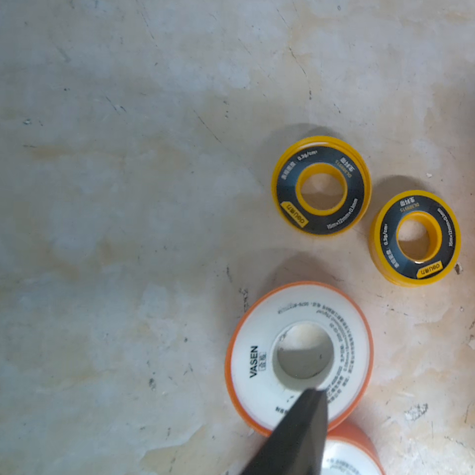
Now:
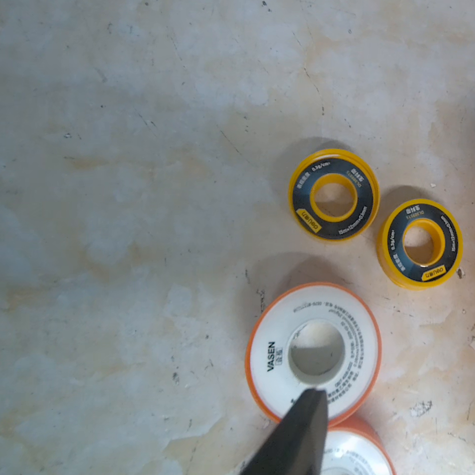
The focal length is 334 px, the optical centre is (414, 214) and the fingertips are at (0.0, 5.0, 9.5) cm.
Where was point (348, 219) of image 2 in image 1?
[337, 212]
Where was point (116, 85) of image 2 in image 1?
[80, 66]
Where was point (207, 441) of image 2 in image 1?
[187, 451]
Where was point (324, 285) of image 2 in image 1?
[311, 284]
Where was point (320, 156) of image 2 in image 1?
[306, 144]
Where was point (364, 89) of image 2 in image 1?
[355, 71]
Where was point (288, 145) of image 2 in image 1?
[272, 132]
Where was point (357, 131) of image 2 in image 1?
[348, 117]
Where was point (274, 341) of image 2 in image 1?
[257, 345]
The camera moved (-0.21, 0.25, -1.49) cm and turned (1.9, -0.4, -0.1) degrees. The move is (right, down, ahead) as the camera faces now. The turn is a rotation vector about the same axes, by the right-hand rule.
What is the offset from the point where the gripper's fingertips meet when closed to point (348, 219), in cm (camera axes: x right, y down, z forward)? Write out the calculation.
Match in image 1: (337, 212)
Lens distortion: small
Without the rotation = (337, 212) rotated by (-1.9, 0.4, 0.1) degrees = (339, 223)
Parallax in x = 339 - 348 = -9 px, too small to triangulate
Depth by eye: about 20.9 cm
Right of the camera = (x - centre x) * depth / focal length = (348 - 414) * 20.9 / 334 = -4.1 cm
Down from the camera = (y - centre y) * depth / focal length = (219 - 214) * 20.9 / 334 = 0.3 cm
From the fingertips = (right, down, depth) - fingertips = (-4.1, 0.3, 20.9) - (0.0, 5.0, 9.5) = (-4.1, -4.7, 11.4) cm
Between the fingers? no
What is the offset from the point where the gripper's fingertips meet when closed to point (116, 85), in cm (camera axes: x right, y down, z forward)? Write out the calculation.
Match in image 1: (80, 66)
Lens distortion: small
Without the rotation = (80, 66) rotated by (-1.9, 0.4, 0.1) degrees = (89, 79)
Parallax in x = 89 - 116 = -27 px
Pixels from centre = 89 - 414 = -325 px
Depth = (focal length * move right - pixels from centre * move ahead) / parallax = (334 * (-0.21) - (-325) * (-1.49)) / (-27) = (-70.14 - 484.25) / (-27) = -554.39 / (-27) = 20.5 cm
Right of the camera: about -18.4 cm
Down from the camera: about -7.5 cm
From the fingertips = (right, down, depth) - fingertips = (-18.4, -7.5, 20.5) - (0.0, 5.0, 9.5) = (-18.4, -12.5, 11.0) cm
Between the fingers? no
